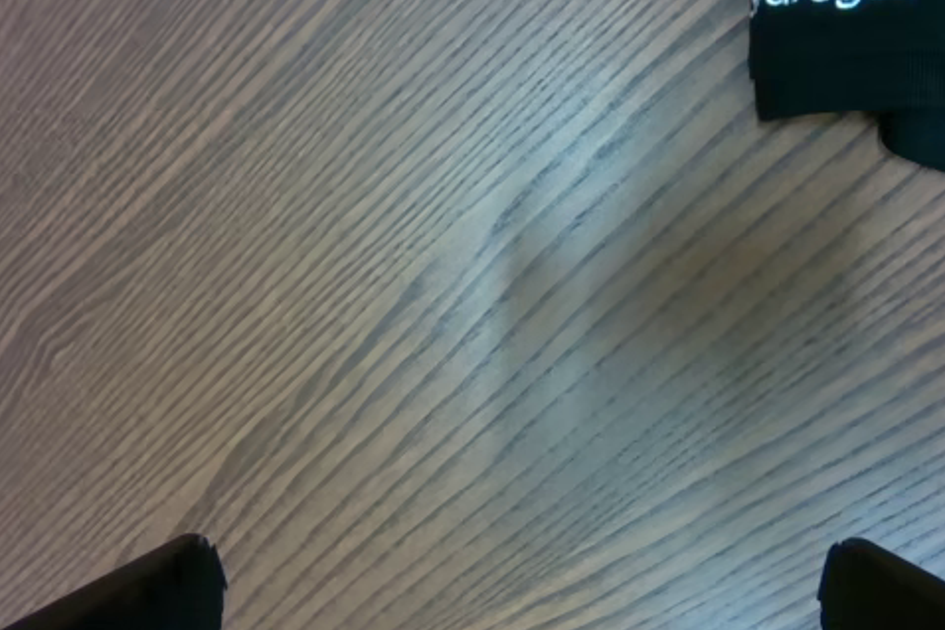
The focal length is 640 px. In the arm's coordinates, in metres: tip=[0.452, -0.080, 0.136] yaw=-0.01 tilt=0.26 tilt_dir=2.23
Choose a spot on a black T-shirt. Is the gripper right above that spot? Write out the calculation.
Black T-shirt: at (942, 64)
Spot straight below the gripper: (587, 347)
Error right in the picture ≈ 0.098 m
Error up in the picture ≈ 0.091 m
Picture right, in the arm's axes = (cos(yaw), sin(yaw)) = (cos(-0.01), sin(-0.01)) = (1.000, -0.010)
Picture up, in the arm's axes = (-sin(yaw), cos(yaw)) = (0.010, 1.000)
Move = error right × picture right + error up × picture up = 0.098 × (1.000, -0.010) + 0.091 × (0.010, 1.000) = (0.099, 0.090) m
Target = tip + move = (0.452, -0.080) + (0.099, 0.090) = (0.551, 0.010) m
Length of the move = √(0.099² + 0.090²) = 0.134 m
Lined up (within 0.02 m)? 0.134 ≥ 0.02, so no
